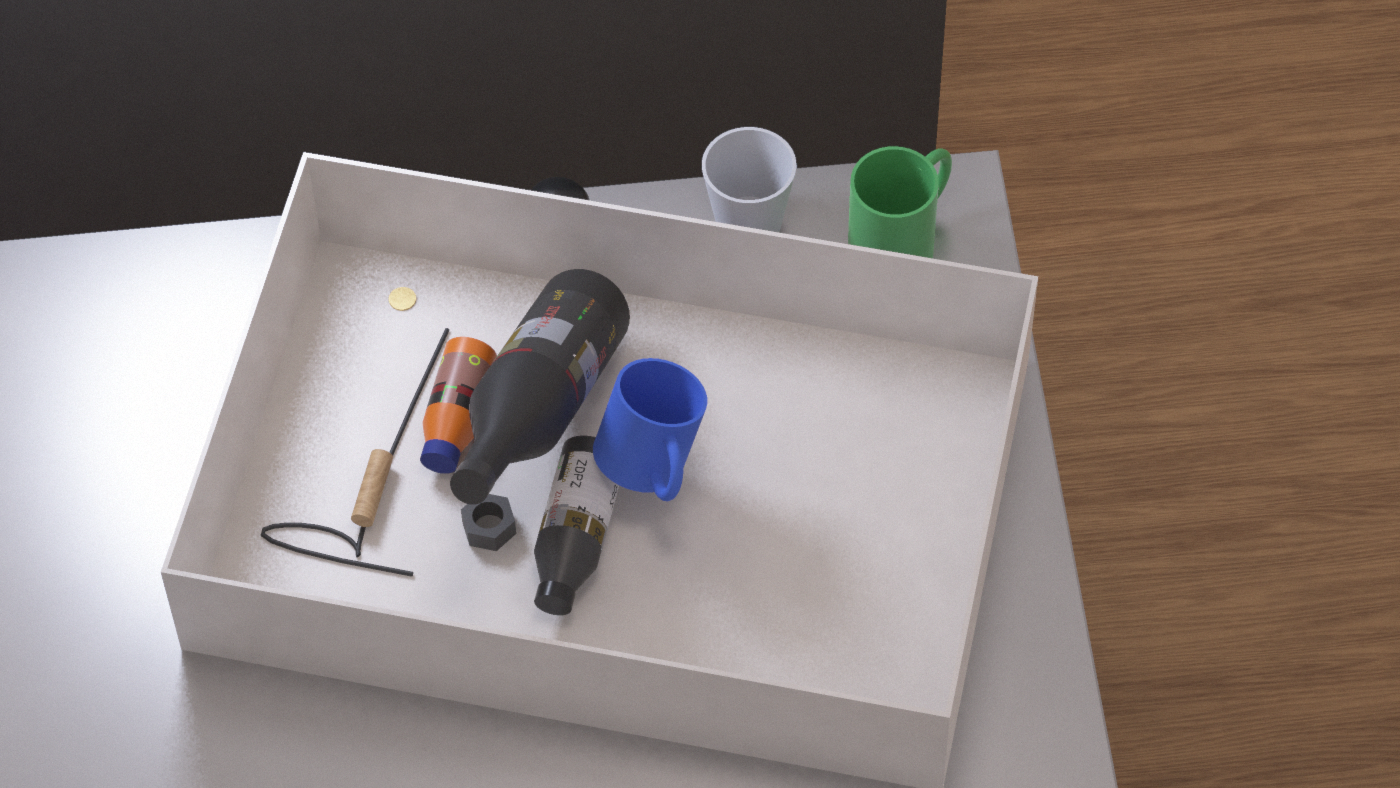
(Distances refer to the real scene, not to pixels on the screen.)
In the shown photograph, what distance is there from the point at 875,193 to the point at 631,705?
1.701 ft

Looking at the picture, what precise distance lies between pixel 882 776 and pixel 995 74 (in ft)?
4.479

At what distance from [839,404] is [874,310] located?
0.081 m

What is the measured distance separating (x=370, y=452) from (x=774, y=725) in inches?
16.82

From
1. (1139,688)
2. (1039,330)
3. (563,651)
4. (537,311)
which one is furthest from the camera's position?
(1039,330)

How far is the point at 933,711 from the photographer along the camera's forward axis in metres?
2.649

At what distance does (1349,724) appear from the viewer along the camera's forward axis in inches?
137.97

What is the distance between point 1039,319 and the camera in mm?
3765

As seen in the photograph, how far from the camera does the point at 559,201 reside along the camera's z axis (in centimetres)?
290.5

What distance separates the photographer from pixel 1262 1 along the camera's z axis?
3991 millimetres

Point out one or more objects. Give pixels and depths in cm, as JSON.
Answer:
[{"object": "cup", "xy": [749, 177], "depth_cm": 303.0}]

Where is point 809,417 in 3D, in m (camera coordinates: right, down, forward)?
(0.088, 0.019, 2.927)

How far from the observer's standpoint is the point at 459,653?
8.944 feet

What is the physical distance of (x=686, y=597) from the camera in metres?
2.838

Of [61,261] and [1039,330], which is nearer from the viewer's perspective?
[61,261]

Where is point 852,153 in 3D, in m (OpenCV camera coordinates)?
(0.151, -0.238, 3.592)

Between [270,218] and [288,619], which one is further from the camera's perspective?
[270,218]

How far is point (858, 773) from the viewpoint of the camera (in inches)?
108.28
